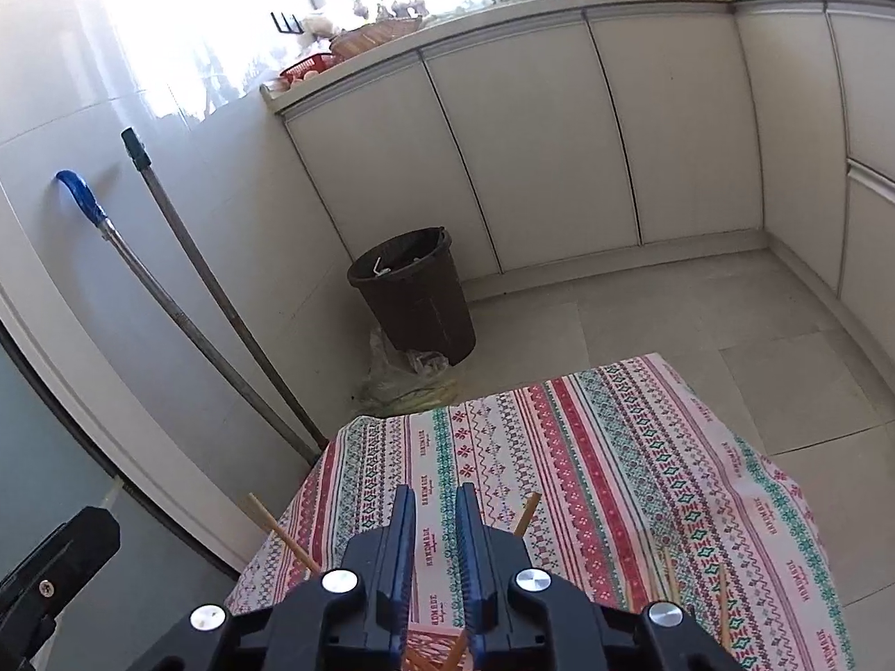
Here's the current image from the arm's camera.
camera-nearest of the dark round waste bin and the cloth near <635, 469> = cloth
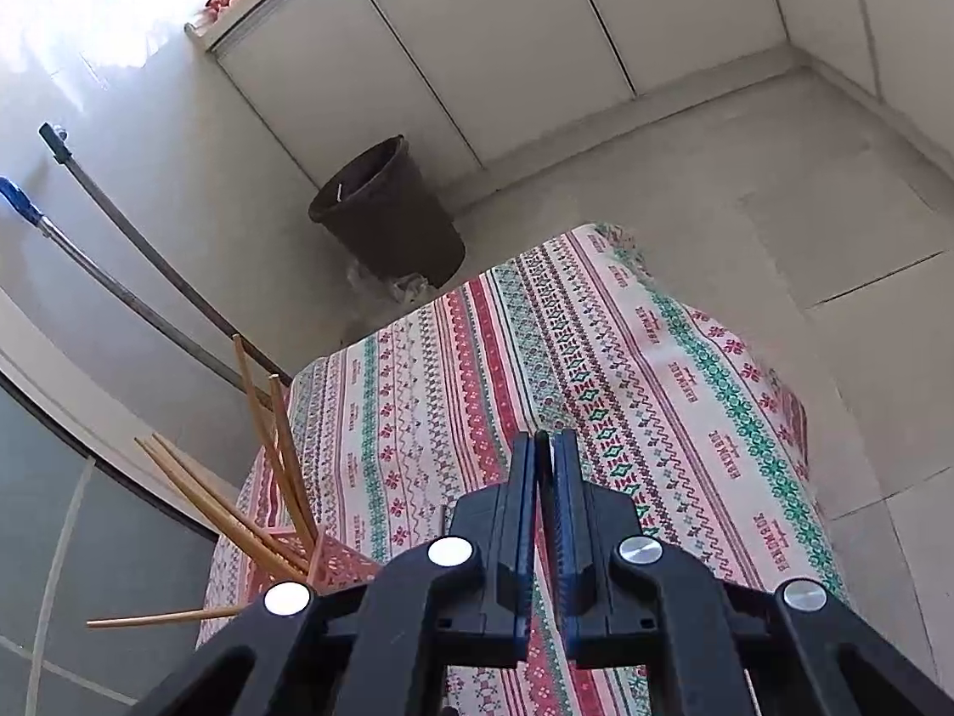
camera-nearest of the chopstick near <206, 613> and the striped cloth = chopstick
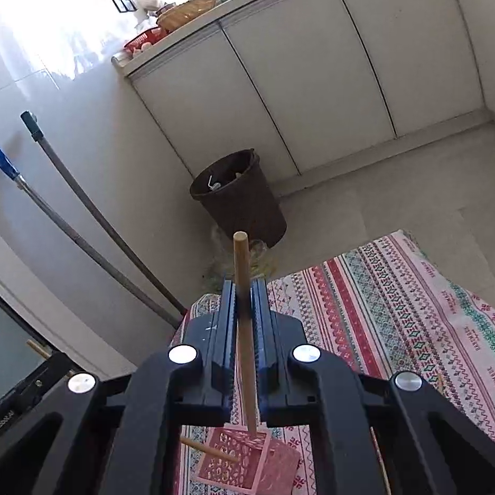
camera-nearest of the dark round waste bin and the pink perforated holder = pink perforated holder
